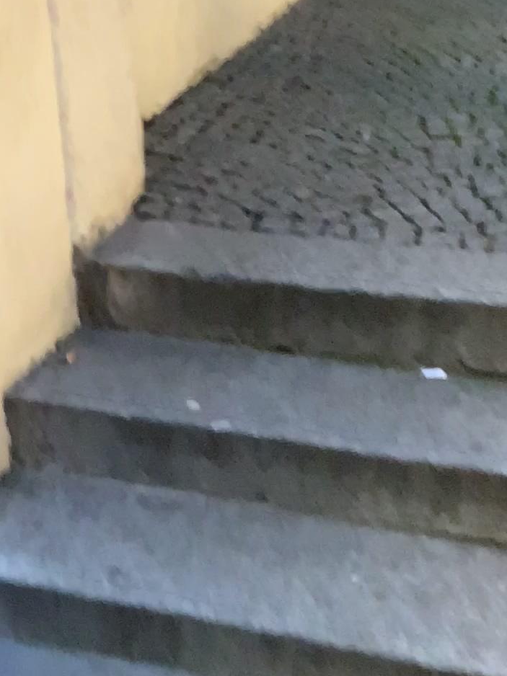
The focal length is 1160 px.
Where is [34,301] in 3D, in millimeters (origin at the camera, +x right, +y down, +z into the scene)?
(-402, -67, 2120)

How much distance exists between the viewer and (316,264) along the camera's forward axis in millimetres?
2168

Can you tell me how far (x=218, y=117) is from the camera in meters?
2.94

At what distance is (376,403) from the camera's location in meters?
1.98

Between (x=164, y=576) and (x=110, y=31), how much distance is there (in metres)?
1.10

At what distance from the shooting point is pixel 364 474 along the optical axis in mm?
1902

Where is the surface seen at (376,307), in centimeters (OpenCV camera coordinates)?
(22, -5, 208)

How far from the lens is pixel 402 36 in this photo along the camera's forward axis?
3732 mm

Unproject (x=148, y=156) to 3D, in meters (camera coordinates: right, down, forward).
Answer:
(-0.25, -0.43, 2.73)

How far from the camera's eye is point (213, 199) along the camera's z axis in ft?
8.18

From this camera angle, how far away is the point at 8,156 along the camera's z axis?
2.00m

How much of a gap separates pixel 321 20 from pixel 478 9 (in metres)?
0.61

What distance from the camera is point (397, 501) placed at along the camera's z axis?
6.15 feet

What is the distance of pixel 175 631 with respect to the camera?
1759mm
